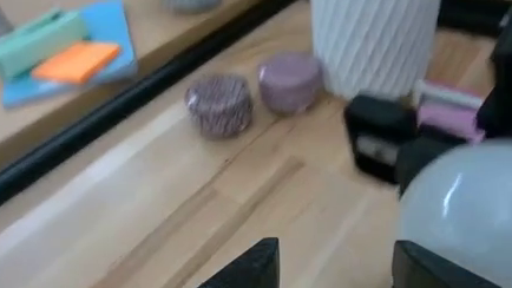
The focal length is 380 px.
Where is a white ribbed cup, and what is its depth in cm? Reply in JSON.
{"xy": [374, 10], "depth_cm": 31.2}
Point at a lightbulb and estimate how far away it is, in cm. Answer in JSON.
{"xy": [507, 210], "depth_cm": 9.8}
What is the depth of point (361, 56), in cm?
34.7
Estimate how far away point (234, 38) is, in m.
0.499
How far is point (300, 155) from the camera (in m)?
0.349
